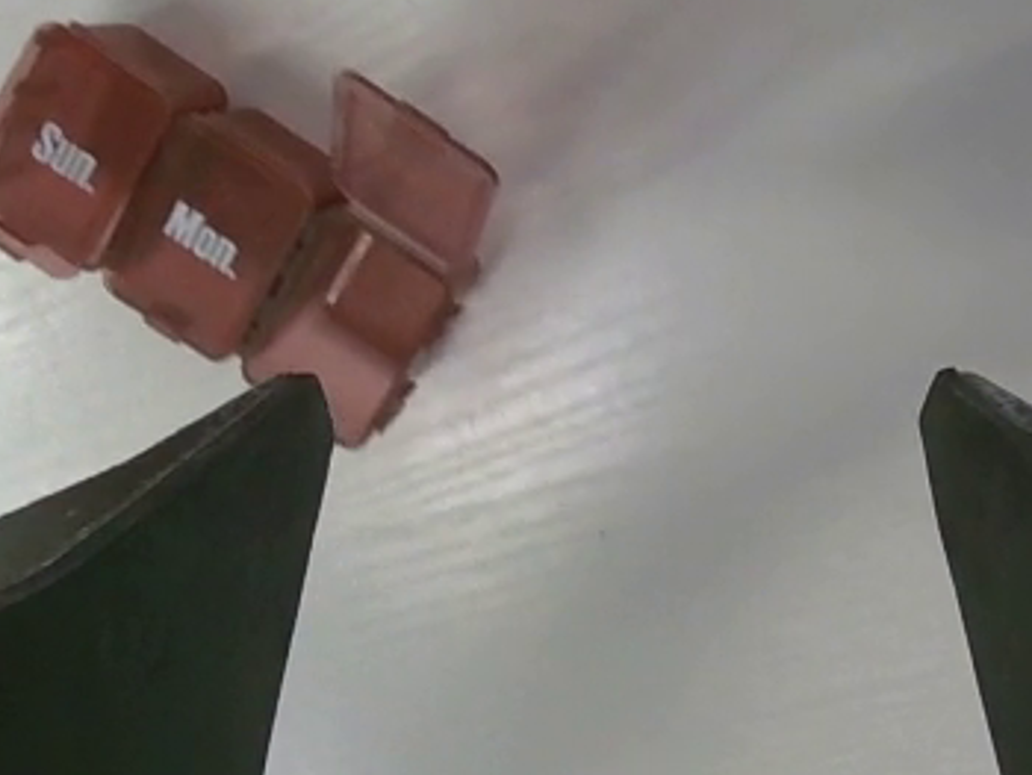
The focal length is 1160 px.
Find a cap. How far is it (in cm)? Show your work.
Position in the image: (84, 110)
Opposite edges: (6, 84), (134, 183)
Size in pixels = √((134 − 6)² + (183 − 84)²) = 162 px
Actual size ≈ 2.7 cm
Distance = focal length × actual size / size in pixels = 1160 × 2.7 / 162 = 19.3 cm
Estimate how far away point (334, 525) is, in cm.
23.6
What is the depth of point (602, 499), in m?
0.224
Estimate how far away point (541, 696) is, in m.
0.238
